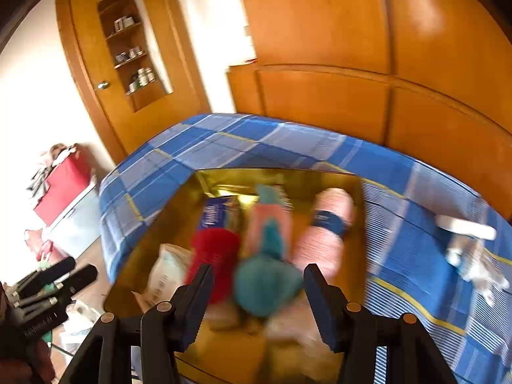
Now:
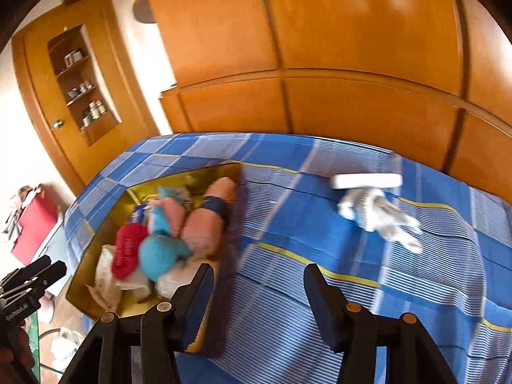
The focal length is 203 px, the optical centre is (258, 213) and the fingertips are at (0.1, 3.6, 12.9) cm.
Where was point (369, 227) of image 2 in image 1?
[467, 277]
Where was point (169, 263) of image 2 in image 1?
[285, 298]
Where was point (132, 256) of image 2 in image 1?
[223, 279]
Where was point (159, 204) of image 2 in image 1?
[269, 213]
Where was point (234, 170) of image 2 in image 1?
[349, 183]
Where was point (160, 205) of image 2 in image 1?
[270, 214]
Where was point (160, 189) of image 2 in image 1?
[260, 189]
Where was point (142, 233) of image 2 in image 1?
[233, 245]
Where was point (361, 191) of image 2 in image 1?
[469, 240]
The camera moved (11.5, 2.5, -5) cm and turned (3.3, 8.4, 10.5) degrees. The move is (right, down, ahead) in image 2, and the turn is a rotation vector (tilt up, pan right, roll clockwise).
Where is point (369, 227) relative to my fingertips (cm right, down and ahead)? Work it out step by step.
Match in image 1: (467, 277)
Lens distortion: too large to triangulate
Estimated depth ≈ 22.1 cm
Right of the camera ≈ 13.6 cm
Down from the camera ≈ 1.7 cm
From the fingertips = (right, down, depth) - fingertips = (13.6, 1.7, 22.1) - (0.1, 3.6, 12.9) = (13.5, -1.9, 9.2) cm
Between the fingers? no
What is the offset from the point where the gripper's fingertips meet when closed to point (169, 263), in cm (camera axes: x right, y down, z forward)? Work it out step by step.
Match in image 1: (285, 298)
Lens distortion: too large to triangulate
Estimated depth ≈ 20.9 cm
Right of the camera ≈ -10.1 cm
Down from the camera ≈ 5.7 cm
From the fingertips = (right, down, depth) - fingertips = (-10.1, 5.7, 20.9) - (0.1, 3.6, 12.9) = (-10.2, 2.1, 8.0) cm
Between the fingers? no
